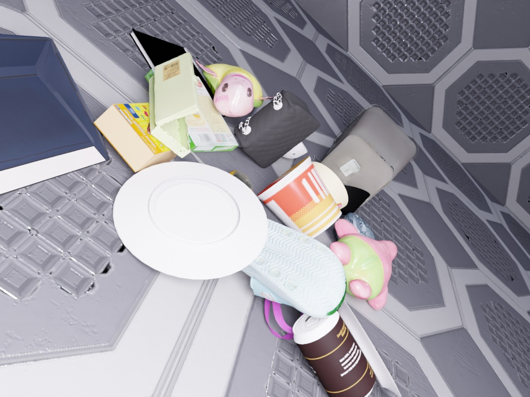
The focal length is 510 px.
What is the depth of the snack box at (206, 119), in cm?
95.0
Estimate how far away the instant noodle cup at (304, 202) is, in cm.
94.9
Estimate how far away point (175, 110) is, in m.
0.762
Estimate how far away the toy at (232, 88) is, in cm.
104.8
